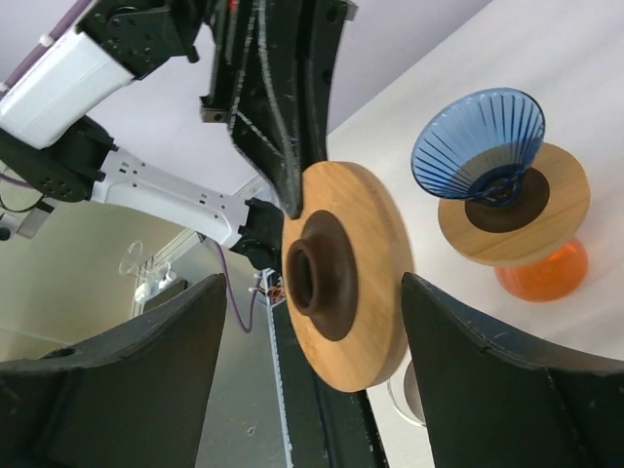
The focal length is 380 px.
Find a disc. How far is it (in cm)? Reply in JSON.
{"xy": [366, 292], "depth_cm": 15.8}
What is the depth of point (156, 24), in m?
0.27
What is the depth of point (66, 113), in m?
0.37
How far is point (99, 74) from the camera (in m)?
0.32
